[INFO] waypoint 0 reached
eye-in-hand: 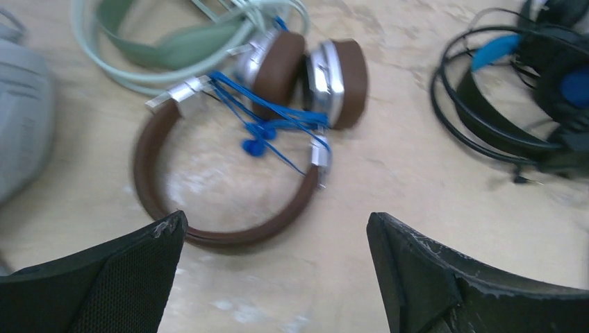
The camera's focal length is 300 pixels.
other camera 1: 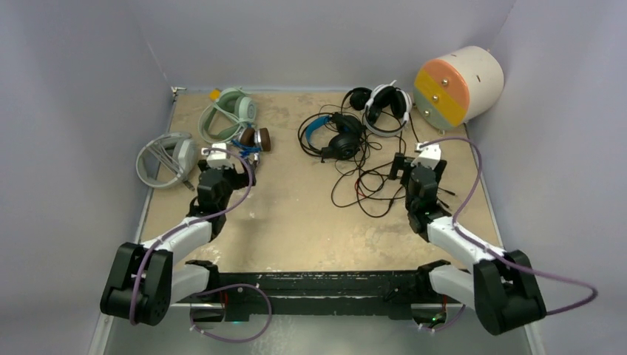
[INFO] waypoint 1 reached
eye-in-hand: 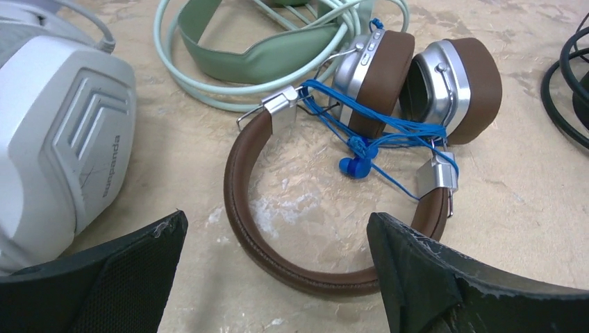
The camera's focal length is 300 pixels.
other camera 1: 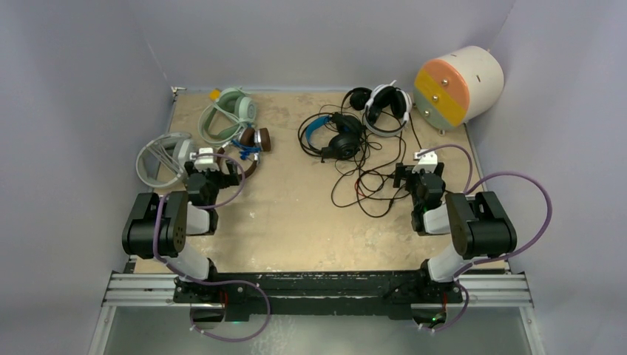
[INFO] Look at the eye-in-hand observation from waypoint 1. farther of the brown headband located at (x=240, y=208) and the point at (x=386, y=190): The point at (x=386, y=190).
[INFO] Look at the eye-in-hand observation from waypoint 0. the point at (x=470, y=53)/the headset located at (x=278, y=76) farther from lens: The point at (x=470, y=53).
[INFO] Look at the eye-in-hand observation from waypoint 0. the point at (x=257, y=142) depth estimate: 0.261 m.
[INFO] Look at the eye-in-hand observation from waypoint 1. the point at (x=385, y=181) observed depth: 0.231 m.
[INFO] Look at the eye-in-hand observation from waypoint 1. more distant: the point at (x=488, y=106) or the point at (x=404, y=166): The point at (x=404, y=166).
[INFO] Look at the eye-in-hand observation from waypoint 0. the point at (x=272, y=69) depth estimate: 0.236 m.
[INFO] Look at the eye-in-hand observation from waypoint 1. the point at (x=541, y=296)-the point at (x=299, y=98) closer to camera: The point at (x=541, y=296).
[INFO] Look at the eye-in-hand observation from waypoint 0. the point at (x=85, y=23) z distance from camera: 0.308 m.
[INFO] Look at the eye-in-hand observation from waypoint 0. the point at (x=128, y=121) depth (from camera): 0.266 m.
